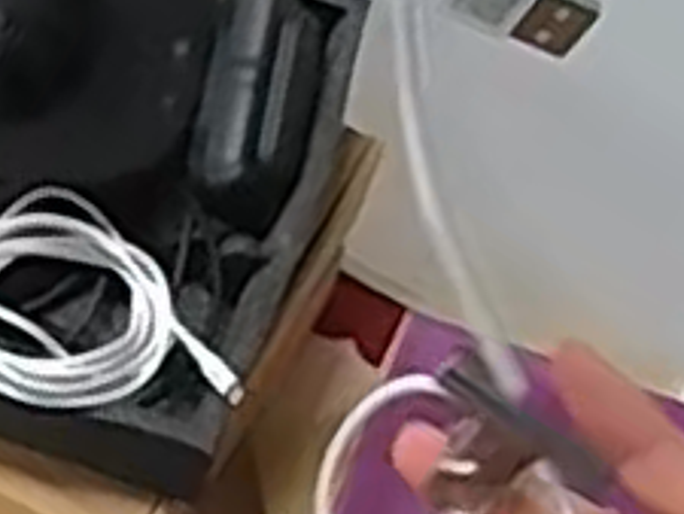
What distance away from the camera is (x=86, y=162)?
77.9 centimetres

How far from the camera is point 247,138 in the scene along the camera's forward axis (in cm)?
77.6

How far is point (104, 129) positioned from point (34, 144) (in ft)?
0.107

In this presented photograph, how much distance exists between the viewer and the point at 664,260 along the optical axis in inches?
35.49

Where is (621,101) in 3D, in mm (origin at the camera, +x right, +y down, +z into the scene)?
(130, -73, 846)

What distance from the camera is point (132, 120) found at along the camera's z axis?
0.787 m

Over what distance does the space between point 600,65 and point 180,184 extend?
205 millimetres

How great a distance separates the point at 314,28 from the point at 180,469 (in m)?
0.211

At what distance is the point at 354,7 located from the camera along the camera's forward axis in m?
0.823

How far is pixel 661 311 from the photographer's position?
0.933m

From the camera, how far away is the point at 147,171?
2.573ft

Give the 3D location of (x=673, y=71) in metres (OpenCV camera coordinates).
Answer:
(0.148, -0.083, 0.812)

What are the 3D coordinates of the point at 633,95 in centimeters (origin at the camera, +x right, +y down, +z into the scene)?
(13.5, -7.5, 83.8)

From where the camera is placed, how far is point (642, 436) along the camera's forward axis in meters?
0.381

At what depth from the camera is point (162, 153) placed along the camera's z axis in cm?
78.8
